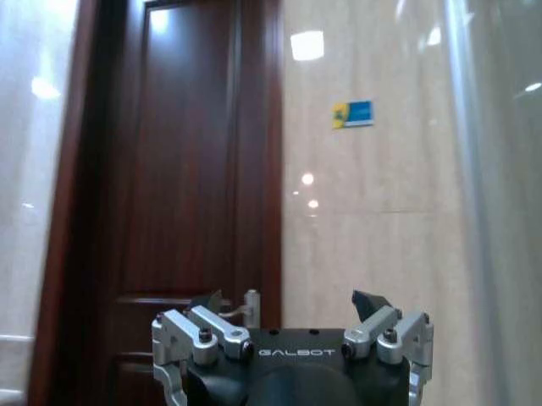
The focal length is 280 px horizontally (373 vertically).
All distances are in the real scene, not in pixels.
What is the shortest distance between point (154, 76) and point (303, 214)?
77.2 cm

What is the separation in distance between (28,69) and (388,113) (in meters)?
1.39

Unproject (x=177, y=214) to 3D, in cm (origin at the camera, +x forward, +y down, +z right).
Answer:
(102.1, 2.6, -35.4)

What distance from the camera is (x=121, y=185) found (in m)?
1.08

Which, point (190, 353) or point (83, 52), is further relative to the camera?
point (83, 52)

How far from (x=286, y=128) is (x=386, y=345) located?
2.691 feet

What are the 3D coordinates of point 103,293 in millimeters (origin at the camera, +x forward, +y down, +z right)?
(1014, 244, -625)

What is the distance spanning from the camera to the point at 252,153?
1.01 m

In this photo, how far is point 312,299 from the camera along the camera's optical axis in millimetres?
801

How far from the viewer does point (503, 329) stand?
691 millimetres

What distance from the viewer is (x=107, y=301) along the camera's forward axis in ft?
3.30

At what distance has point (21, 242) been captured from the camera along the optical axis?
994mm

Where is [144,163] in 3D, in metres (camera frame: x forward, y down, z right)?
(1.077, -0.121, -0.503)

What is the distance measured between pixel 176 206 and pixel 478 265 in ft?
3.15

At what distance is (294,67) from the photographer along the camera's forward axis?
0.94m

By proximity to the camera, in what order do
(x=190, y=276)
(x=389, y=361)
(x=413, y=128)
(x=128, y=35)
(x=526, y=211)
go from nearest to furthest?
(x=389, y=361) → (x=526, y=211) → (x=413, y=128) → (x=190, y=276) → (x=128, y=35)

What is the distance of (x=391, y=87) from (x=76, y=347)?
1.26 meters

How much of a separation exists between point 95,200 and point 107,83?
0.37 metres

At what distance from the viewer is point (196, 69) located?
111.1 centimetres

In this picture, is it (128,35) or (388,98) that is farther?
(128,35)

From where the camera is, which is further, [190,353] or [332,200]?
[332,200]

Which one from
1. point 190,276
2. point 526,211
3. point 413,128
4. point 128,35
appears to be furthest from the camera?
point 128,35

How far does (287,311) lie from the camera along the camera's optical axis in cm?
80.5
